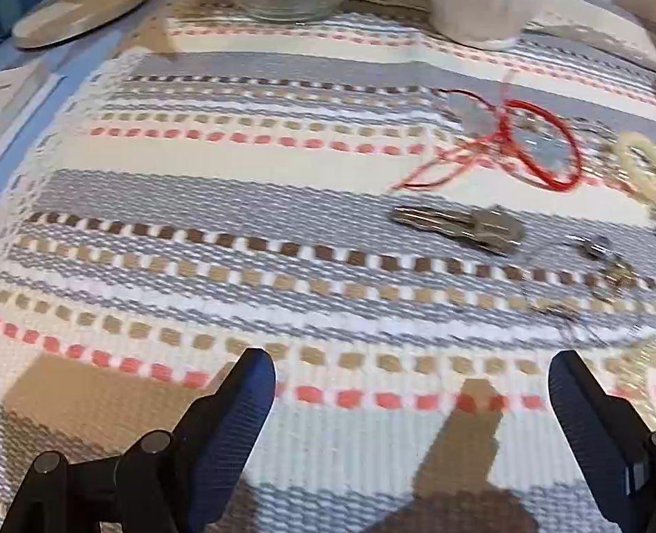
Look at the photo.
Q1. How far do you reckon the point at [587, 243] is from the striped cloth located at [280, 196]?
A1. Approximately 144 millimeters.

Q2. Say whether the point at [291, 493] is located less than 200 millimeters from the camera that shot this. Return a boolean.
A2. True

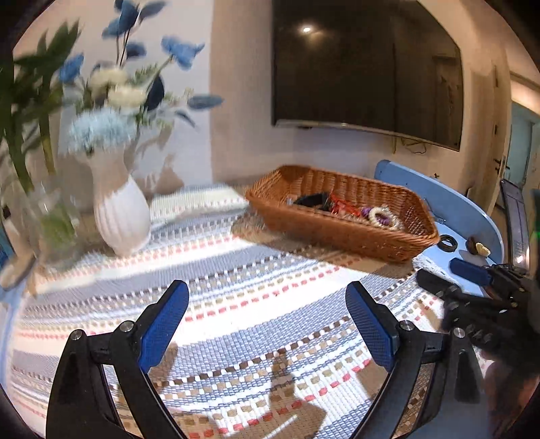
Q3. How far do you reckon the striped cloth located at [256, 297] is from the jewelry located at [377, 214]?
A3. Approximately 244 millimeters.

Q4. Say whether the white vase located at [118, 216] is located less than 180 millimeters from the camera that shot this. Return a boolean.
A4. False

